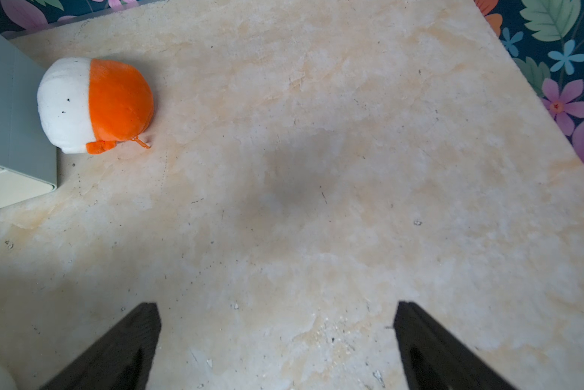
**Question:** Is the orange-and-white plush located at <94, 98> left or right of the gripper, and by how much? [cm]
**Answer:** Centering the tool tip on the orange-and-white plush located at <94, 98> calls for a sideways translation of 15.4 cm to the left.

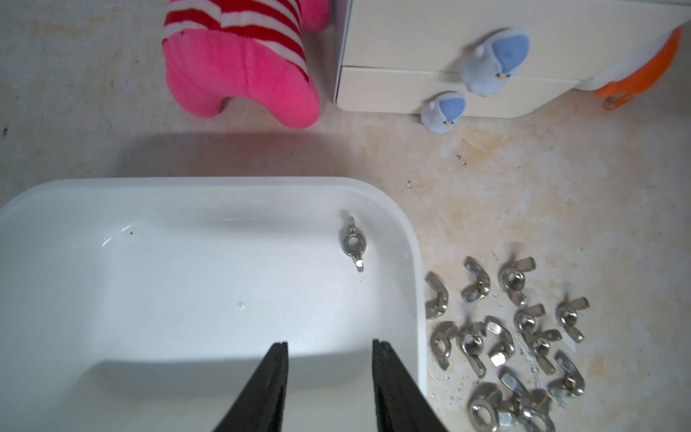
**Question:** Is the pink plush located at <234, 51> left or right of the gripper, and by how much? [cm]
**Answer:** Centering the tool tip on the pink plush located at <234, 51> calls for a sideways translation of 5.6 cm to the left.

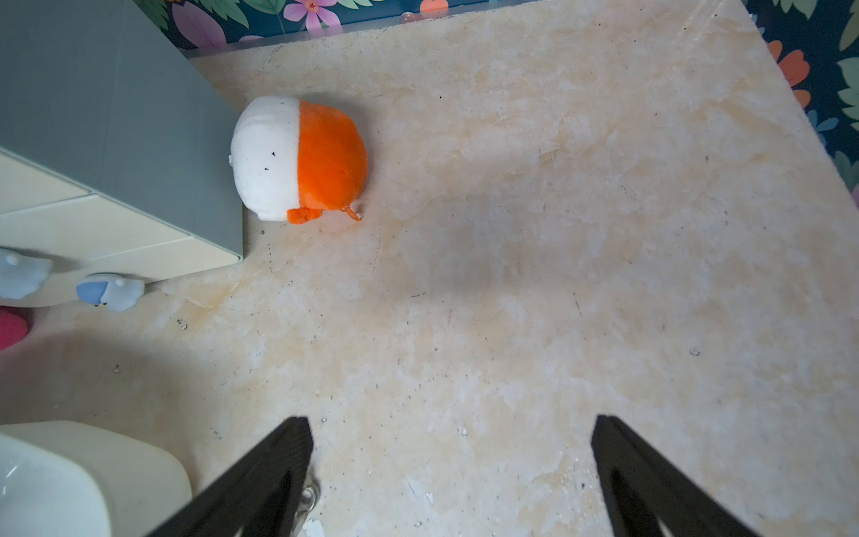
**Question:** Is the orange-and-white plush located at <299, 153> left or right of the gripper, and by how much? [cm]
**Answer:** Centering the tool tip on the orange-and-white plush located at <299, 153> calls for a sideways translation of 9.7 cm to the left.

